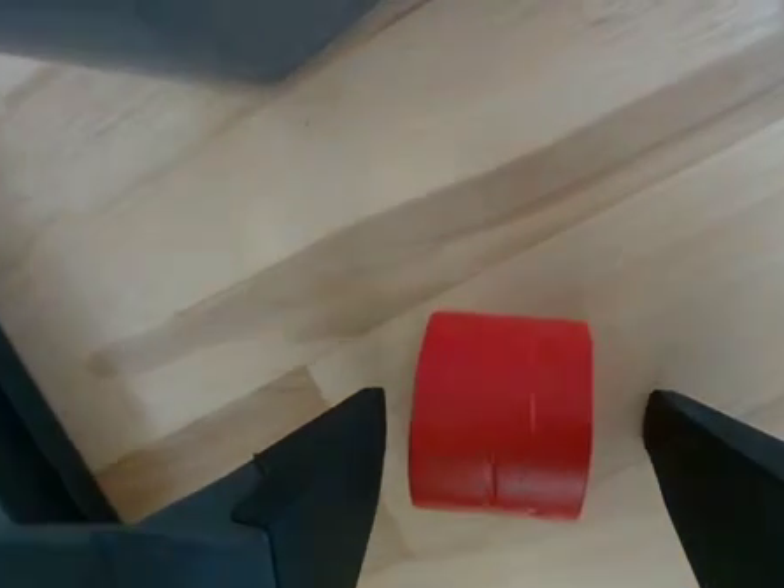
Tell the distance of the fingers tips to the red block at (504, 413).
0.013 m.

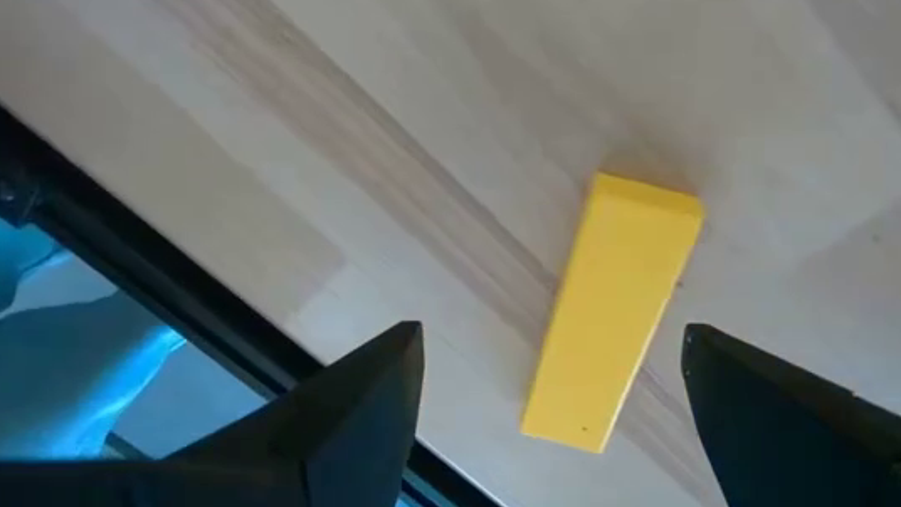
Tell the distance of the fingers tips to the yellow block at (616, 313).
0.043 m.

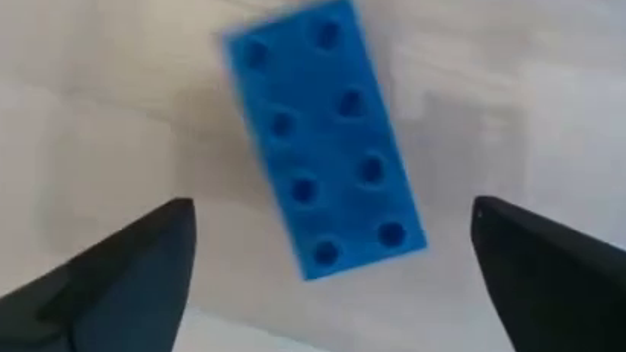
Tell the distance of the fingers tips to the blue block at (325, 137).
0.019 m.

